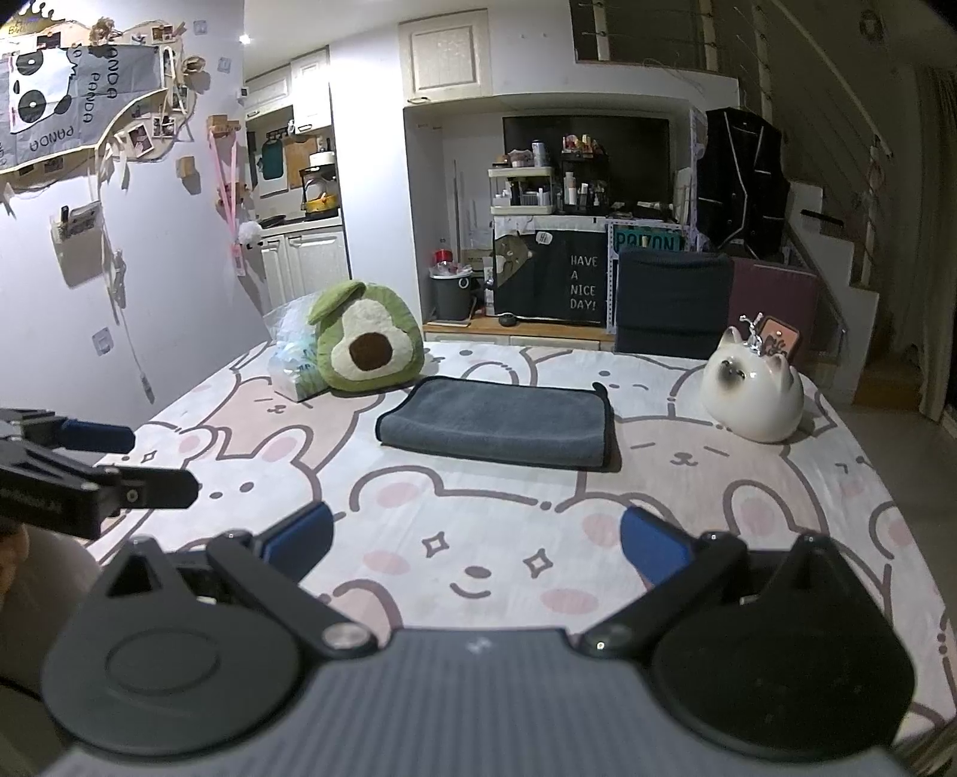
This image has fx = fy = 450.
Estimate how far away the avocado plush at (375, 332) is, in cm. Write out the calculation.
Actual span ≈ 16.7 cm
Endpoints: (318, 343), (417, 325)
Span in the image = √((417 − 318)² + (343 − 325)²) = 101 px
Depth = focal length × actual span / span in the image = 450 × 16.7 / 101 = 74.4 cm
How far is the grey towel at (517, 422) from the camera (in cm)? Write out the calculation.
Actual span ≈ 30.5 cm
Endpoints: (381, 416), (613, 427)
Span in the image = √((613 − 381)² + (427 − 416)²) = 232 px
Depth = focal length × actual span / span in the image = 450 × 30.5 / 232 = 59.2 cm
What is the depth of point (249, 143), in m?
2.627
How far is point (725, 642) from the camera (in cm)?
4.9
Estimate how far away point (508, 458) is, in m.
0.528
